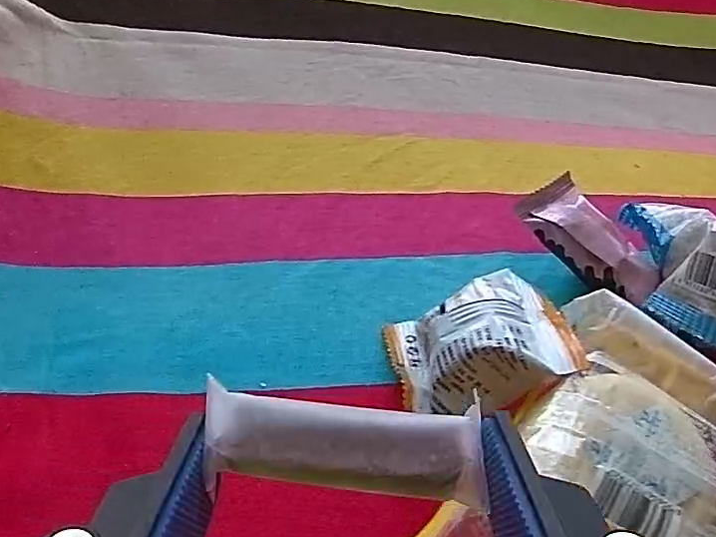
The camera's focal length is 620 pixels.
The real-world width of the pale snack packet at [497, 343] is close to 4.1cm.
At its longest, the pale snack packet at [497, 343] measures roughly 5.8cm.
The z-distance from the camera to the patterned rug at [126, 118] is 30.9cm.
